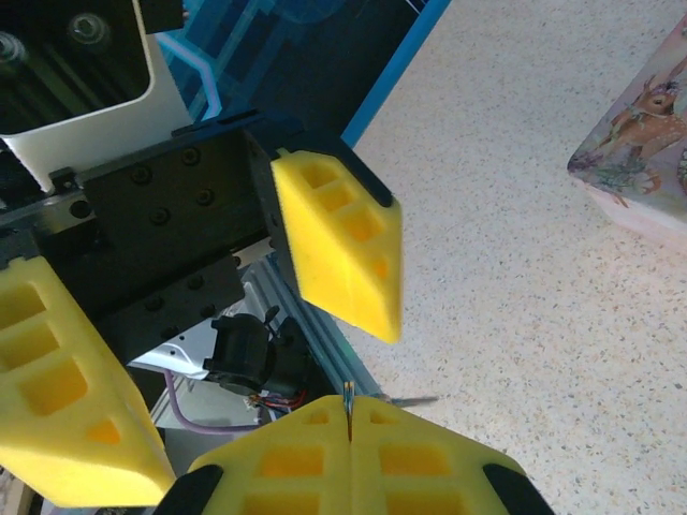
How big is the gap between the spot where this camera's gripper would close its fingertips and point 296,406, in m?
0.49

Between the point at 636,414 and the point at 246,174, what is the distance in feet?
1.04

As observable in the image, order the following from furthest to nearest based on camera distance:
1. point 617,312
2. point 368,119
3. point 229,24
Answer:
point 368,119 → point 229,24 → point 617,312

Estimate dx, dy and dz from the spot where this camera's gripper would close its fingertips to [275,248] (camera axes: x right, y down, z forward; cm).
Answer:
(-2.8, -4.0, 7.0)

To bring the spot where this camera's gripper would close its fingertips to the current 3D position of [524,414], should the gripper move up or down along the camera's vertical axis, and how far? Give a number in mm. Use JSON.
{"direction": "down", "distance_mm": 95}

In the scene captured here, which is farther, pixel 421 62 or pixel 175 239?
pixel 421 62

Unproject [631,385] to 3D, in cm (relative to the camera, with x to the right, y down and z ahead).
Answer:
(21.1, 9.1, 30.5)

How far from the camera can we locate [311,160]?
0.13 m

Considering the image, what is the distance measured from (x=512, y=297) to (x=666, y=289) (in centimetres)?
12.2

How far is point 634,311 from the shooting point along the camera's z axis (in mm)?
321

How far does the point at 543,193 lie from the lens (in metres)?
0.42

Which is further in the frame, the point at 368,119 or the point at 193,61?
the point at 368,119

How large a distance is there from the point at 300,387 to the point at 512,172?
1.211 ft

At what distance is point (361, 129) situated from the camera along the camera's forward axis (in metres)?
0.74

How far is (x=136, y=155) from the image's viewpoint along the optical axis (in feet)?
0.42

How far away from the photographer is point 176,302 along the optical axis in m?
0.15

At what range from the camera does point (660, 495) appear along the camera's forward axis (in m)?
0.27

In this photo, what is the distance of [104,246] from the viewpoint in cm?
13.3

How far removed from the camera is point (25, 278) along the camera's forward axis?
97mm

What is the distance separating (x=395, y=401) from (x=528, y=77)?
404 mm

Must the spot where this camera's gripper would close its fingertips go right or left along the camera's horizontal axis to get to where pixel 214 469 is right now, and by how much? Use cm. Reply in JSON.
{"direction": "left", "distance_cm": 2.1}

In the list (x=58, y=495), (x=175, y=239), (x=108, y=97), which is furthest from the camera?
(x=175, y=239)

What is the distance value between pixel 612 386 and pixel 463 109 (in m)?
0.38

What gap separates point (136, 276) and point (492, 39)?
58.4cm

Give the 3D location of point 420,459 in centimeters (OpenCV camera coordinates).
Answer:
(1.3, 3.4, 7.2)

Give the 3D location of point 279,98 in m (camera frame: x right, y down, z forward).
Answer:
(-0.112, -0.281, 0.719)

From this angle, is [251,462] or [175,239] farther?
[175,239]
